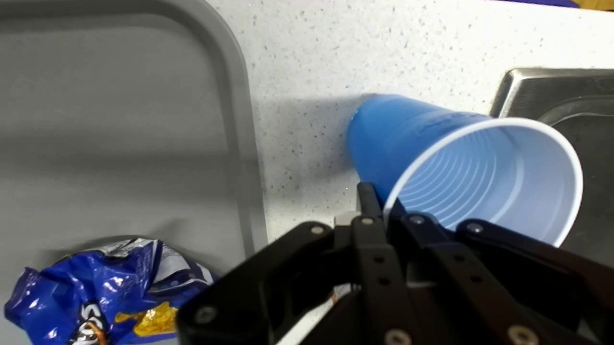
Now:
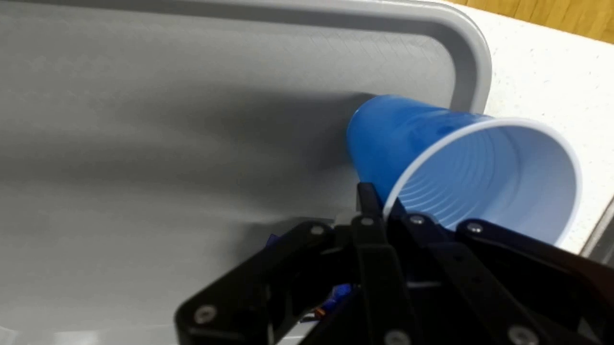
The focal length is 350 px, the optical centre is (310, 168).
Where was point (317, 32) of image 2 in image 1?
[4, 27]
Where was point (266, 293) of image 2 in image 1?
on the gripper
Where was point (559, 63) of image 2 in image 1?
[344, 23]
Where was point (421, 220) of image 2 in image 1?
on the gripper
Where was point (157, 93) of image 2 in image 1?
out of view
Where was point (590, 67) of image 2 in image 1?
[388, 22]
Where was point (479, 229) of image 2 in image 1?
on the gripper
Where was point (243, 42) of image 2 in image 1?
out of view
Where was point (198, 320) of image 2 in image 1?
on the gripper
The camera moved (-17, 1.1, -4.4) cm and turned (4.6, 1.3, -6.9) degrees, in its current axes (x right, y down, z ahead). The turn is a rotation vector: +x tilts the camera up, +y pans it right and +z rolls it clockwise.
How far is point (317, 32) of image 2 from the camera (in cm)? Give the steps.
Same point in image 1: (4, 27)
Lens distortion: small
Without the rotation = (4, 27) rotated by (-4.6, -1.3, 6.9) degrees = (18, 21)
Parallax in x = 18 − 317 = -299 px
Pixels from centre = 18 − 310 = -292 px
Depth = (focal length × move right − pixels from centre × move ahead) / parallax = (350 × (-17) − (-292) × (-4.4)) / (-299) = (-5950 − 1284.8) / (-299) = -7234.8 / (-299) = 24.2 cm
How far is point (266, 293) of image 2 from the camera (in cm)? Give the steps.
Same point in image 1: it moves with the camera, so can't triangulate
Depth by eye ≈ 9.3 cm
